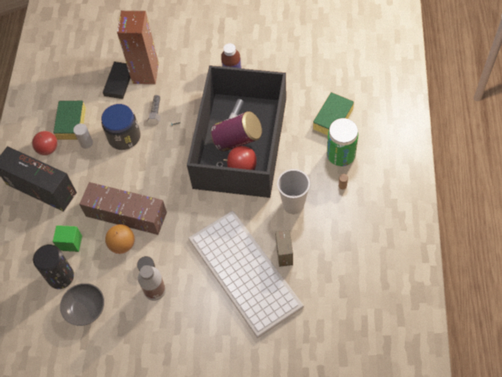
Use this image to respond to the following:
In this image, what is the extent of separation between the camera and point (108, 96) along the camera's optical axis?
207.8 centimetres

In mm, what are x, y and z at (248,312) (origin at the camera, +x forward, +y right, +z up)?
(1751, -6, -283)

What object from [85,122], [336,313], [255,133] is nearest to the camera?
[336,313]

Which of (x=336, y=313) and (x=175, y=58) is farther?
(x=175, y=58)

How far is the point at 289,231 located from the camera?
1.785 metres

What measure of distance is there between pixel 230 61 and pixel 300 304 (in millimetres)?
674

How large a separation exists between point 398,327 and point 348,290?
0.458 feet

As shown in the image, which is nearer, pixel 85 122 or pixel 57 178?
pixel 57 178

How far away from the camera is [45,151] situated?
6.438ft

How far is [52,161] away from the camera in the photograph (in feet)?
6.533

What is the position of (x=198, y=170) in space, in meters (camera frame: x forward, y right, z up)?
(1.841, -0.128, 0.043)

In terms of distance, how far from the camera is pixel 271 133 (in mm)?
1996

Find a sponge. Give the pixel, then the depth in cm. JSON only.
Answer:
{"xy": [332, 111], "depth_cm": 197.7}

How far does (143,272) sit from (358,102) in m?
0.746

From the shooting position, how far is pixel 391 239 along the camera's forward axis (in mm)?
1838

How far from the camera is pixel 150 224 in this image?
1.827m

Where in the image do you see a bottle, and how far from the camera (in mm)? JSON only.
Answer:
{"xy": [151, 283], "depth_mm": 1717}

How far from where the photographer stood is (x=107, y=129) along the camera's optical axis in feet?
6.295

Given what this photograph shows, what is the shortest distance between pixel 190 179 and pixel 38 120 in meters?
0.484
